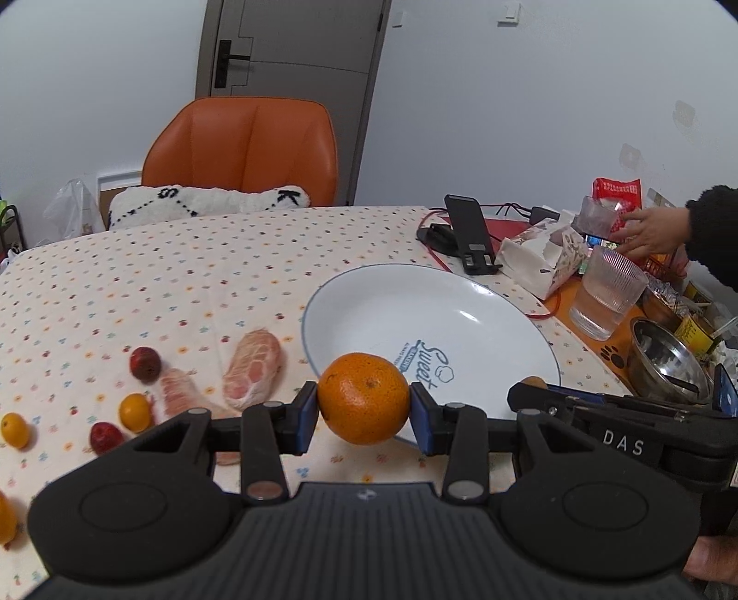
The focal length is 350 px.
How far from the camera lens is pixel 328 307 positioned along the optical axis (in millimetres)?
280

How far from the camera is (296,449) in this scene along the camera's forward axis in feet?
0.342

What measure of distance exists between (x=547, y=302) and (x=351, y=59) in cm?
162.5

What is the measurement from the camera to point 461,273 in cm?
43.4

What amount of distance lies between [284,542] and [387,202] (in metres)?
1.688

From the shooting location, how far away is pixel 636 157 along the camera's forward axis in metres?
0.581

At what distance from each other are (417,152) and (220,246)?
3.986ft

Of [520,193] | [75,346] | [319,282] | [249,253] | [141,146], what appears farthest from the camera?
[141,146]

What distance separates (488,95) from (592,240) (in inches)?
30.15

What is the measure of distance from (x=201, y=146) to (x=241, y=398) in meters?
0.723

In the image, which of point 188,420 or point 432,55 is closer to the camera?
point 188,420

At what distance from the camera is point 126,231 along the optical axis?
0.390 meters

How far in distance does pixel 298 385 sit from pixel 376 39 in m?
1.836

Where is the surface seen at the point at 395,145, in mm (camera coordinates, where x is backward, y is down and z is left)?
(-1486, -765, -141)

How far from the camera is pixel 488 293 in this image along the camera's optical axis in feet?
1.071

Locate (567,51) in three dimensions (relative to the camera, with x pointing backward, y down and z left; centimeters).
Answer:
(-65.0, -74.1, -58.1)

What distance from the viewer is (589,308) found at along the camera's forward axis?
1.218ft

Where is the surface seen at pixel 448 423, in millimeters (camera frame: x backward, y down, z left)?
(-107, 38, -27)

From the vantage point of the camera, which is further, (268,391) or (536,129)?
(536,129)

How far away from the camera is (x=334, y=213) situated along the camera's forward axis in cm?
52.7

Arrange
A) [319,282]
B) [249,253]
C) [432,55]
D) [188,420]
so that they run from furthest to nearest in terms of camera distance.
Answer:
[432,55] → [249,253] → [319,282] → [188,420]

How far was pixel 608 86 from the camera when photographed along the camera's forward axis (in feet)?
1.925

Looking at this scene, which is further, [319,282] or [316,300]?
[319,282]
